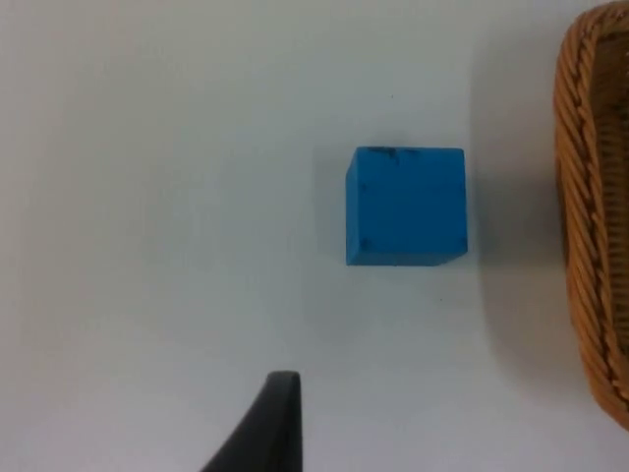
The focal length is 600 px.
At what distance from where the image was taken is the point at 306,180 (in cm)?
32.1

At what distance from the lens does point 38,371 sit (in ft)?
0.974

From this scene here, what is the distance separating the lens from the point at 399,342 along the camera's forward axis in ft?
1.011

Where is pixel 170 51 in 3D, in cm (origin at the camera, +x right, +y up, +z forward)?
(-8.0, 10.6, 33.0)

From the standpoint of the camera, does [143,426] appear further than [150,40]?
No

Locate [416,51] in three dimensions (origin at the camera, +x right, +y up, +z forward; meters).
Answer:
(0.054, 0.109, 0.337)

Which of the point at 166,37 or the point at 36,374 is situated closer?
the point at 36,374

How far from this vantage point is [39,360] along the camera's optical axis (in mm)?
298

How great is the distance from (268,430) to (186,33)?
0.288 m

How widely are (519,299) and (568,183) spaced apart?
0.244 feet

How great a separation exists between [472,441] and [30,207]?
252 millimetres

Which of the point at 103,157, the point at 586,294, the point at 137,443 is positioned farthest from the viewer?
the point at 103,157

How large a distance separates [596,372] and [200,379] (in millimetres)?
180

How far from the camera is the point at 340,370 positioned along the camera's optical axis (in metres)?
0.304

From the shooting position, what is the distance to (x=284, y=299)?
0.309m

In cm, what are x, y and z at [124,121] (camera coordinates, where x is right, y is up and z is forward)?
(-10.3, 6.7, 32.1)

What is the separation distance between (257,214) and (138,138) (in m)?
0.075

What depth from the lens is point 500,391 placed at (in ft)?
1.006

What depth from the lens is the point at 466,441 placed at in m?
0.301

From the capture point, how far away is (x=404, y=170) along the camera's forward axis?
0.273m

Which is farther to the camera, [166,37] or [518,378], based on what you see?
[166,37]

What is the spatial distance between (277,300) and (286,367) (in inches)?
1.33

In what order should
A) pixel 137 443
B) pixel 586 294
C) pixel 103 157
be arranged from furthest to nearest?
pixel 103 157 → pixel 137 443 → pixel 586 294
